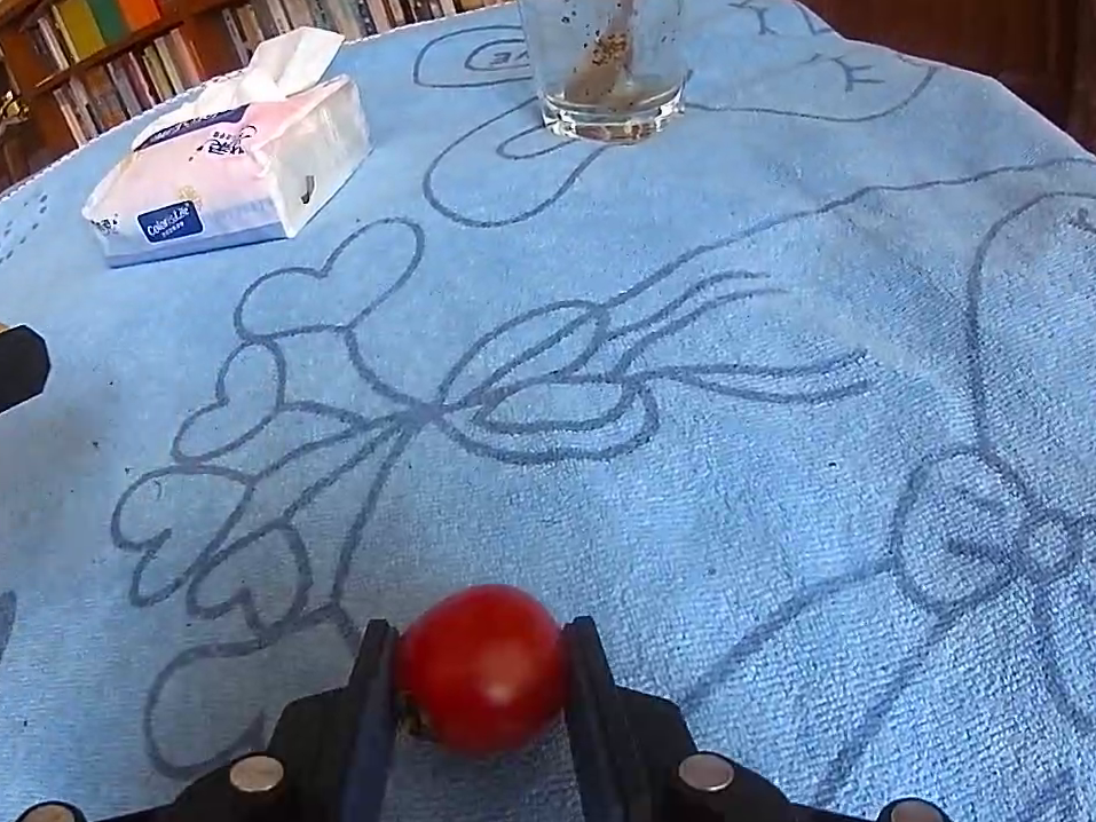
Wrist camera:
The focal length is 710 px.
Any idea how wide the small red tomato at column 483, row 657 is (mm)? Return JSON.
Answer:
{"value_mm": 26}
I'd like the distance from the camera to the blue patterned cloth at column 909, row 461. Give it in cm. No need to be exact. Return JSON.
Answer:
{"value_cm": 14}
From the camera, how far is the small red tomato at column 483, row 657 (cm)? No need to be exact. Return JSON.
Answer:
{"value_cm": 11}
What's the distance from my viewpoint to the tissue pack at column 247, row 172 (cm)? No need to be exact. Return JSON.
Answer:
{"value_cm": 26}
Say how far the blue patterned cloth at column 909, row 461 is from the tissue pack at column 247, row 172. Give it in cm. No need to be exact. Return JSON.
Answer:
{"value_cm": 26}
